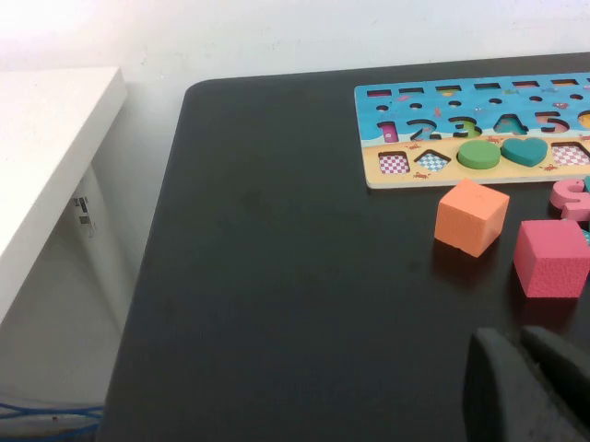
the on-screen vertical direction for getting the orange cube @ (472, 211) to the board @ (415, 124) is up
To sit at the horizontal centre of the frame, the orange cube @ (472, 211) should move left.
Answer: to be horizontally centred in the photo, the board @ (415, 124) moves left.
